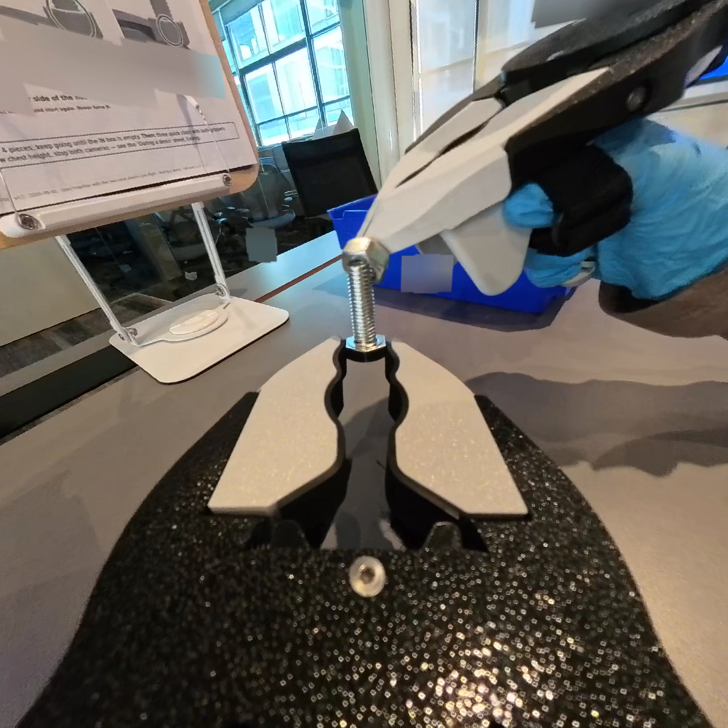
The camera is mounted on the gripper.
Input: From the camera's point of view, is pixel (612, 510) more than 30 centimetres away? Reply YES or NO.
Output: NO
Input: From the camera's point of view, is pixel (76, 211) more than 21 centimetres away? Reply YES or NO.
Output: YES
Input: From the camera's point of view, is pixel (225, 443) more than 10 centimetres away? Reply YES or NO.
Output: NO
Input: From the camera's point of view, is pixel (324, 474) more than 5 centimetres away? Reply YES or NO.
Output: YES
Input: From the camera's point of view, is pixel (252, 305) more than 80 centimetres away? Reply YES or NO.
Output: NO
